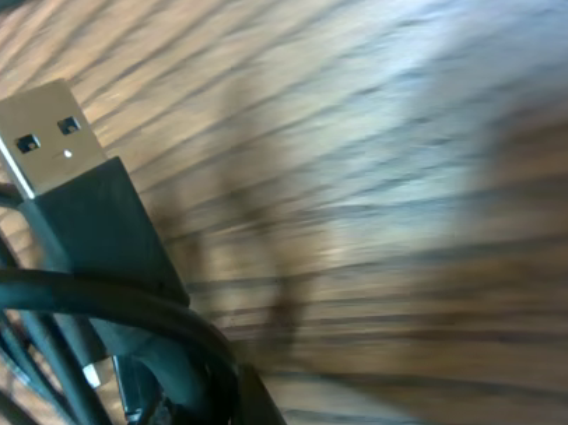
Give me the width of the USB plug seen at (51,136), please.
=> I'd put it at 1.6 cm.
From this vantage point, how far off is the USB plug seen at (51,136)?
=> 8.0 cm or so.
